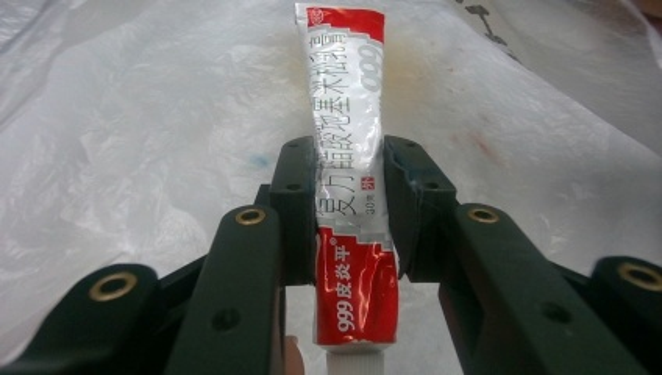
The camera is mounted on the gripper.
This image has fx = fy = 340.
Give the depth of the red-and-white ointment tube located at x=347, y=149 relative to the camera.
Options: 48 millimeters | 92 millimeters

92 millimeters

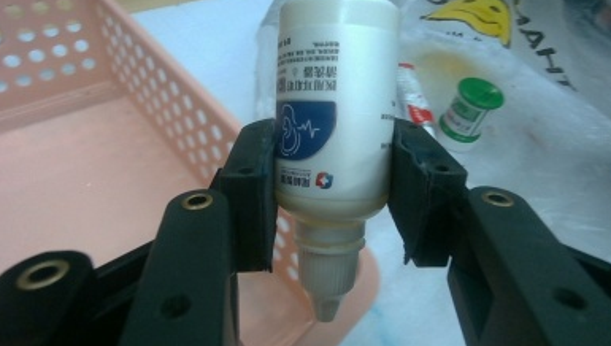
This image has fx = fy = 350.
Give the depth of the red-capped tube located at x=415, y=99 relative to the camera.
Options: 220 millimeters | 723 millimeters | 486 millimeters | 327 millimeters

327 millimeters

